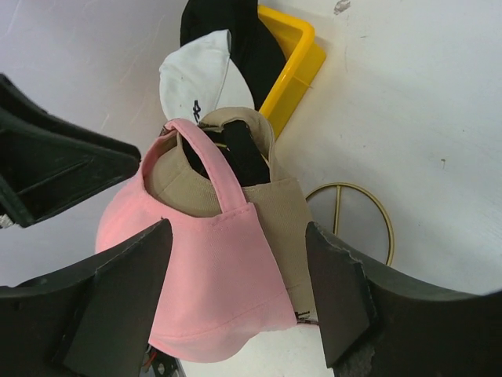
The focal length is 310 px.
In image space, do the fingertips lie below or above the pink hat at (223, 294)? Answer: above
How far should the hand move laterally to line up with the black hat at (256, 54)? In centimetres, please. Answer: 1.2cm to the right
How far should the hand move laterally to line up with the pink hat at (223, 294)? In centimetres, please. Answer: 1.0cm to the left
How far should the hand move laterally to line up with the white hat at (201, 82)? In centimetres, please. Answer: 7.4cm to the left
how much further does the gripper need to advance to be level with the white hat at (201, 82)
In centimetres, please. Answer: approx. 35.2cm
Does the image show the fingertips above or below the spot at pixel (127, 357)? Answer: above
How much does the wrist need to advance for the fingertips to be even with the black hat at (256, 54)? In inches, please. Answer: approx. 14.3in
